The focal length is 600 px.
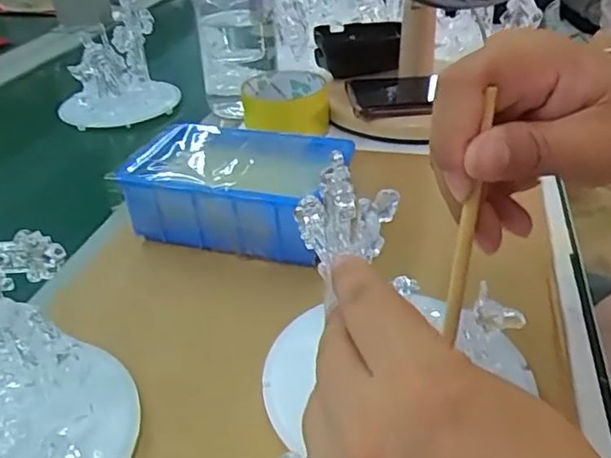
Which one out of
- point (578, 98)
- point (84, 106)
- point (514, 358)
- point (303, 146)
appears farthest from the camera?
point (84, 106)

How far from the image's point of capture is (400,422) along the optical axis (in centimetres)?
14.5

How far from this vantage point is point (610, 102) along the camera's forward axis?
216 mm

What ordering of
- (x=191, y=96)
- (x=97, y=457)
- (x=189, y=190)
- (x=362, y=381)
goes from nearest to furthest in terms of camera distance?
(x=362, y=381)
(x=97, y=457)
(x=189, y=190)
(x=191, y=96)

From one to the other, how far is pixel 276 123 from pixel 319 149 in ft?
0.42

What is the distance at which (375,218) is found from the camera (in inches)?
11.15

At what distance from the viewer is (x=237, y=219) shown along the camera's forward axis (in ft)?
1.26

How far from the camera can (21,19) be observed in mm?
1137

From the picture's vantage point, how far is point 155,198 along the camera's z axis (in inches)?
15.58

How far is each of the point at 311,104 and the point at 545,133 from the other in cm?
35.0

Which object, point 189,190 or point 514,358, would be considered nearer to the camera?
point 514,358

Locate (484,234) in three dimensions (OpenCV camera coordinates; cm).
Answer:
(7.1, 0.2, 23.7)

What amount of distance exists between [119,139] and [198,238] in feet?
0.88

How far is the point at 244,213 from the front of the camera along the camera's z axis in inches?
14.83

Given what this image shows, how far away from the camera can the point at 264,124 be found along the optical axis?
55.3 centimetres

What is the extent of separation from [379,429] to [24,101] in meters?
0.69

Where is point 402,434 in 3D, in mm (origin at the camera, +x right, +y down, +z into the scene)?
(23, 49, 144)

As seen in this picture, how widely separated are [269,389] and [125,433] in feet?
0.23

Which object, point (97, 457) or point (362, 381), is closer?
point (362, 381)

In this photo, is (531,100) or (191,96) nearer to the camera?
(531,100)

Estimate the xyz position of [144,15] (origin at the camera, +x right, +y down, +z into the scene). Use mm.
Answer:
(-176, -234, 654)

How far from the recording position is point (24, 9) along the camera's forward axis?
1.13 meters

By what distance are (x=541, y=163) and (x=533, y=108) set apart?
0.073 ft
